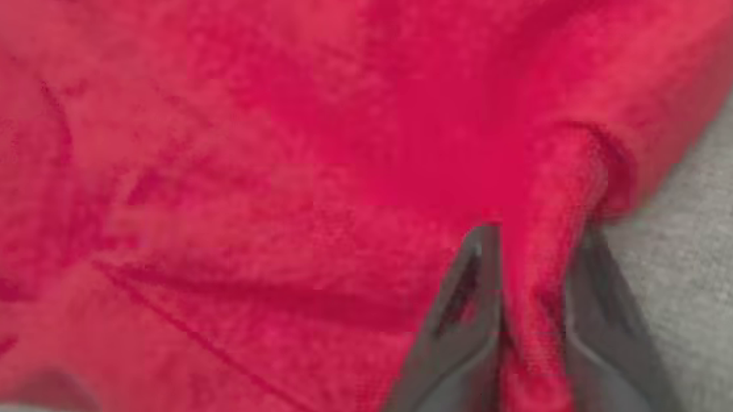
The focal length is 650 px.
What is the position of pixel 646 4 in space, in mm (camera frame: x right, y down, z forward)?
(43, -31, 93)

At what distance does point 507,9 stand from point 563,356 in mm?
56

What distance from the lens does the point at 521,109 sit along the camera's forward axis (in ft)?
0.33

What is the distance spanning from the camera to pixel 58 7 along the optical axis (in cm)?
13.1

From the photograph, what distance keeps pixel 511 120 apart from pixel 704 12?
0.03 m

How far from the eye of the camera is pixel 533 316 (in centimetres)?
8.2

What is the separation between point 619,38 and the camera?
92 mm

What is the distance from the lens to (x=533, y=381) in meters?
0.08

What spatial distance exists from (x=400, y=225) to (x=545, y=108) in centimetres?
2.9

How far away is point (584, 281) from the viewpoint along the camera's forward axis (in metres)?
0.08

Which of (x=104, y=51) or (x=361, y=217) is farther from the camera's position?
(x=104, y=51)

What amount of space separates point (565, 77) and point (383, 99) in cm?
3.1

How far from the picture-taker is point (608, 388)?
0.07 meters

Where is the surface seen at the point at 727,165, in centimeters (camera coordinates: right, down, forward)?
(5.4, -0.6, 9.0)

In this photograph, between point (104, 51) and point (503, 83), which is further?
point (104, 51)

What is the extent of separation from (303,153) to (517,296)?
4.7cm

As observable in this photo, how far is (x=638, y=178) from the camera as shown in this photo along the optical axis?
8.9 cm

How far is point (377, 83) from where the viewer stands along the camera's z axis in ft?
0.37

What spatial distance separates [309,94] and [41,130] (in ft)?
0.17

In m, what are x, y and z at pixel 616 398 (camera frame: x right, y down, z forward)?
(0.026, 0.020, 0.065)
